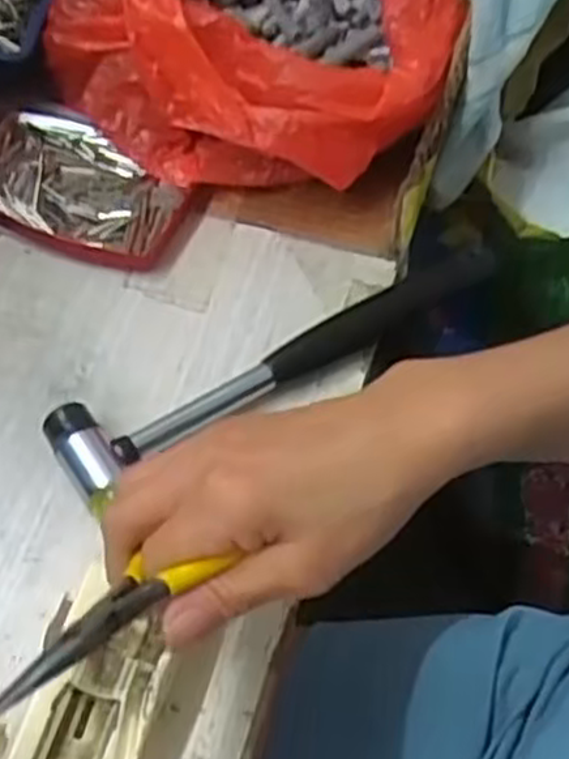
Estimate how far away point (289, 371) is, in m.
0.434
